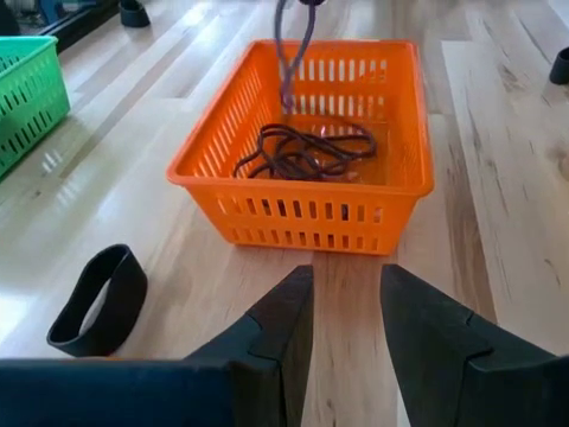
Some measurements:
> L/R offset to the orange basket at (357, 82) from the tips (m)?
0.017 m to the right.
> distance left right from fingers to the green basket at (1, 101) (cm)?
21.8 cm to the left.
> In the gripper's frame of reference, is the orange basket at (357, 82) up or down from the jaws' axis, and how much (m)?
0.052 m up.
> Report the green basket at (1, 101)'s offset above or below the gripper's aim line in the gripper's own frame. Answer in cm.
4.1 cm up.
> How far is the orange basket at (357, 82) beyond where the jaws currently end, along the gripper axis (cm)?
Roughly 18.7 cm.
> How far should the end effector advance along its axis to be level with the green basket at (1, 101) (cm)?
Roughly 16.4 cm.
